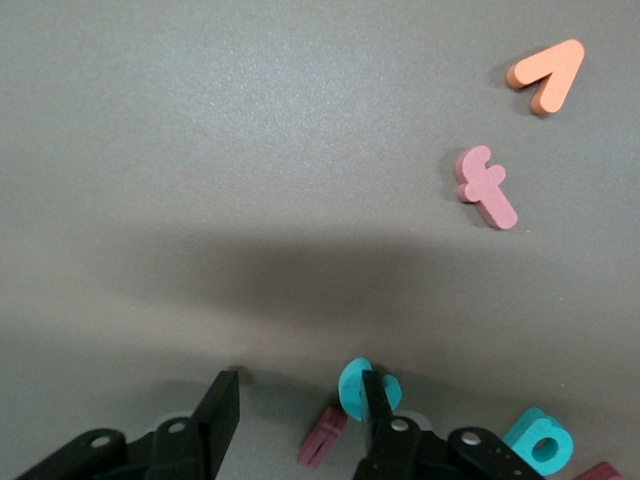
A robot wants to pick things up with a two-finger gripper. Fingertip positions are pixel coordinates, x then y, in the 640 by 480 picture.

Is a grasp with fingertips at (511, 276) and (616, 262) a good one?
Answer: No

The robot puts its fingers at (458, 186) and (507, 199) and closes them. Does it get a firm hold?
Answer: No

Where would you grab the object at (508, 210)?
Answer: [[426, 199], [536, 176]]

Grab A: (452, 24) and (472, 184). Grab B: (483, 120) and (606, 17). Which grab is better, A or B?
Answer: B

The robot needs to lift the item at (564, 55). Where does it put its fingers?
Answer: [[528, 1], [557, 159]]

